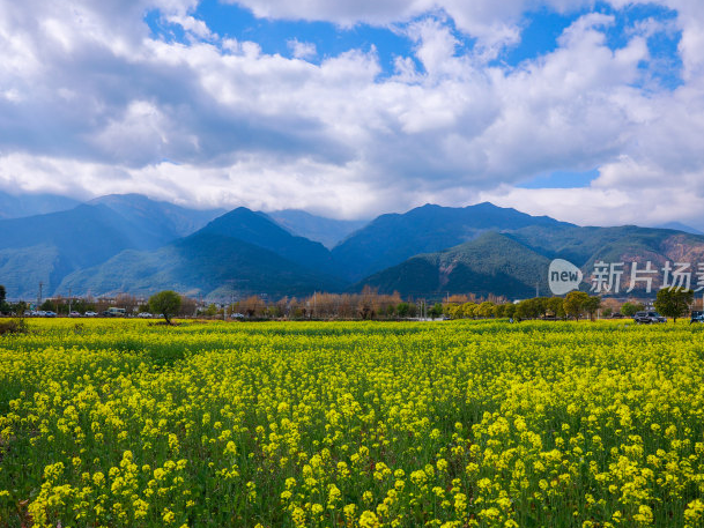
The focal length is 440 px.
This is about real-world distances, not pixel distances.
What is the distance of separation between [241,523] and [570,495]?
4.52 m

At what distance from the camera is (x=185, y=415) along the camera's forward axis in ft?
31.9

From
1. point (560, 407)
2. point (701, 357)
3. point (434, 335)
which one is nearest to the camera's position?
point (560, 407)

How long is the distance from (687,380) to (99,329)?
3804 centimetres

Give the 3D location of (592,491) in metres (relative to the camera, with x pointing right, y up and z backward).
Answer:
(3.42, -3.26, -6.28)

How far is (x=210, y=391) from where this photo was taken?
11.7 metres

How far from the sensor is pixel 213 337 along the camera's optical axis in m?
27.1

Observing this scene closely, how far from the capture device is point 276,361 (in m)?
16.5

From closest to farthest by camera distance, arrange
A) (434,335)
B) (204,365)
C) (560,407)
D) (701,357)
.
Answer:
(560,407)
(204,365)
(701,357)
(434,335)

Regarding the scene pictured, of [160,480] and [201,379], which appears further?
[201,379]

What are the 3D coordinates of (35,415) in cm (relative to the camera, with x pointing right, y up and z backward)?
(-732, -352, -993)

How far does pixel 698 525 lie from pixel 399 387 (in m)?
7.83

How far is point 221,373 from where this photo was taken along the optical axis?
14.6m

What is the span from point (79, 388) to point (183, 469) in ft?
25.0

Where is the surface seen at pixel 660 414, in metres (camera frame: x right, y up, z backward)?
(6.35, -3.12, -9.16)

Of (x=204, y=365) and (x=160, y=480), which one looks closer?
(x=160, y=480)

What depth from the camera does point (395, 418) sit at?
870 cm

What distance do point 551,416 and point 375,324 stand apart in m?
34.1

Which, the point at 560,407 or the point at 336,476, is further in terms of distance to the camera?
the point at 560,407

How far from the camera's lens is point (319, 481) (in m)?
6.11

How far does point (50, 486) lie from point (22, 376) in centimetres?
1021

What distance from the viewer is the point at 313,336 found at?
29818 millimetres

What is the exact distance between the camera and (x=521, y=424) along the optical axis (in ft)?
22.8
